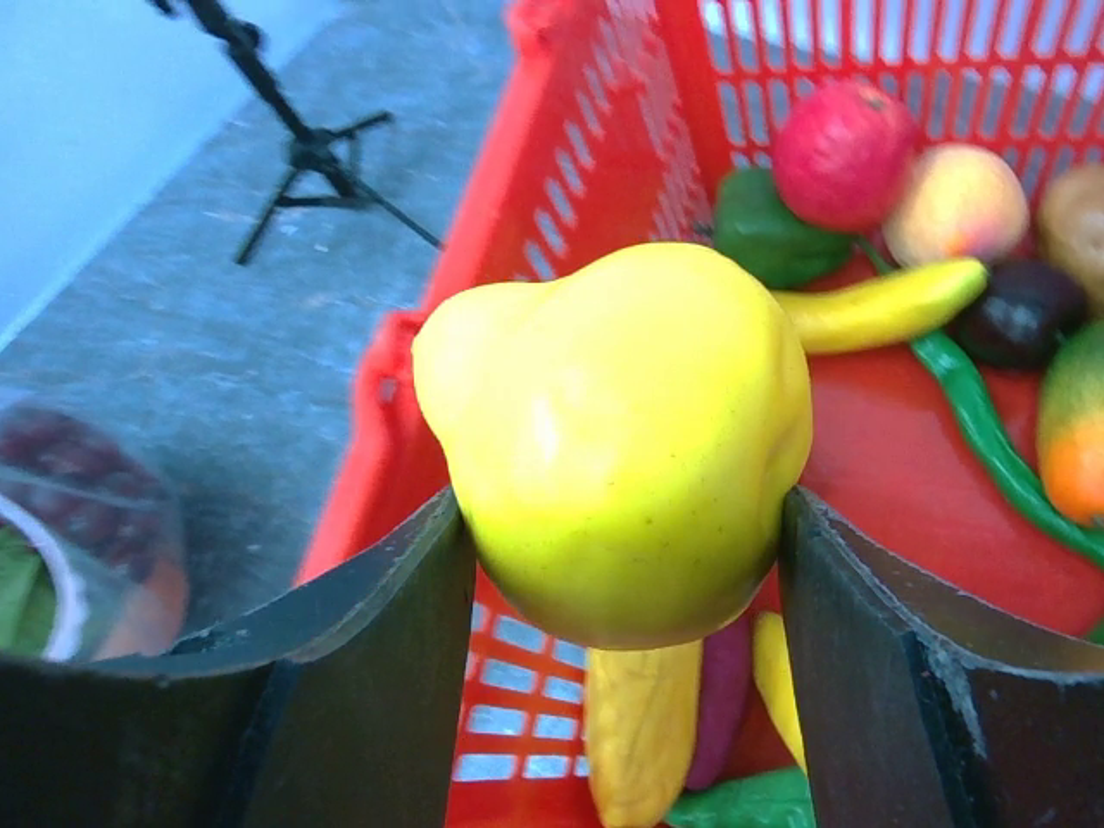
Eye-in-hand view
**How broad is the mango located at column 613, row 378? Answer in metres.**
about 0.063 m

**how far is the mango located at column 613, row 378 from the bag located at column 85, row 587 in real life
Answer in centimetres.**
about 26.5 cm

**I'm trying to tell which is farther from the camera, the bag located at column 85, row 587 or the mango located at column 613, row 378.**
the bag

